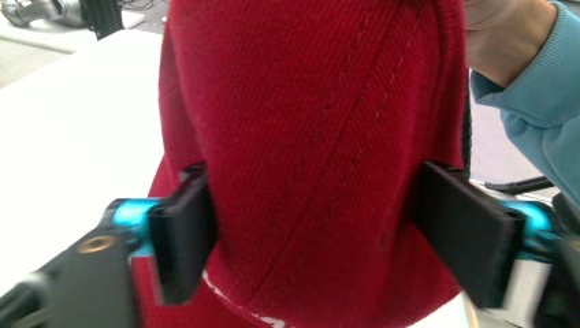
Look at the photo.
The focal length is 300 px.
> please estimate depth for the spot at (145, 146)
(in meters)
0.323
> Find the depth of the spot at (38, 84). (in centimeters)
38.9
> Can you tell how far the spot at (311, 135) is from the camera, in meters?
0.090
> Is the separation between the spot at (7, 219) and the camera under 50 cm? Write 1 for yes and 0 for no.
1
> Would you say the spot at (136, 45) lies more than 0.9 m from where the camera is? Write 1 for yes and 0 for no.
0
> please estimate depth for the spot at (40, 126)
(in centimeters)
33.0
